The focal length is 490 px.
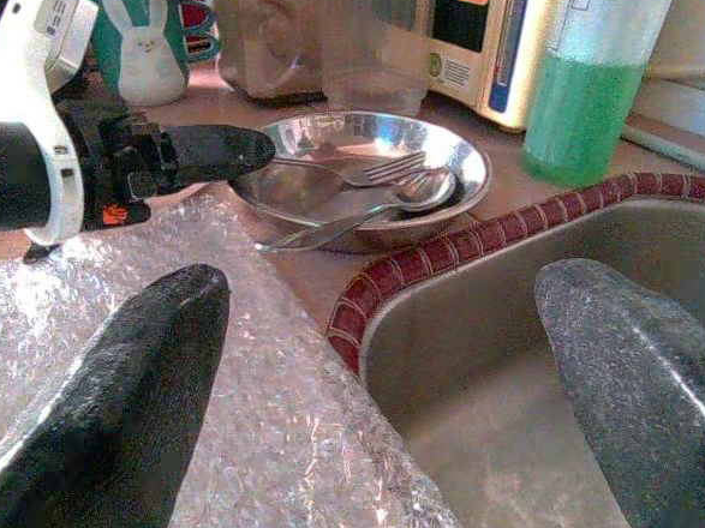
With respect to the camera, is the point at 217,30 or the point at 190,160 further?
the point at 217,30

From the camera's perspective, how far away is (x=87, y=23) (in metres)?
0.218

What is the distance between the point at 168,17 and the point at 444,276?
0.326 m

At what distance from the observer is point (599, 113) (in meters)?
0.299

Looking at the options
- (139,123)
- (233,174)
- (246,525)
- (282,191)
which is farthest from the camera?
(282,191)

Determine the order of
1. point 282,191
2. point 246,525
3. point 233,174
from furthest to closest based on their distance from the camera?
1. point 282,191
2. point 233,174
3. point 246,525

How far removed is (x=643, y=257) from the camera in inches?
14.02

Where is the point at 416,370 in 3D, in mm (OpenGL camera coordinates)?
(39, -65, -300)

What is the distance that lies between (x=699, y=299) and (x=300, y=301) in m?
0.311

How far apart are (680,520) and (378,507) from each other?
0.089 m

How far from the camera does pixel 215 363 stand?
0.300 ft

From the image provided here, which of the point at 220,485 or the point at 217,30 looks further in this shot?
the point at 217,30

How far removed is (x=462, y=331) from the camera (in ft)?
1.017

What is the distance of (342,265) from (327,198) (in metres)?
0.079

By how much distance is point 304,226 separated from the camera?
0.237 meters

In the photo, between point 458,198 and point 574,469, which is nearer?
point 458,198

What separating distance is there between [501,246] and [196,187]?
18.7 cm

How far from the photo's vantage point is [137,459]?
2.46 inches

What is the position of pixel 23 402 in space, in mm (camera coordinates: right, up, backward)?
(-113, -48, -166)

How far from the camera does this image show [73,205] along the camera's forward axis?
205 millimetres

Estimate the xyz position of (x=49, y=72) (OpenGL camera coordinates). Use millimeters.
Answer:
(-131, 83, -207)

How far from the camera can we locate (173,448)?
72 millimetres

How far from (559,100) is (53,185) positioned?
0.939 feet
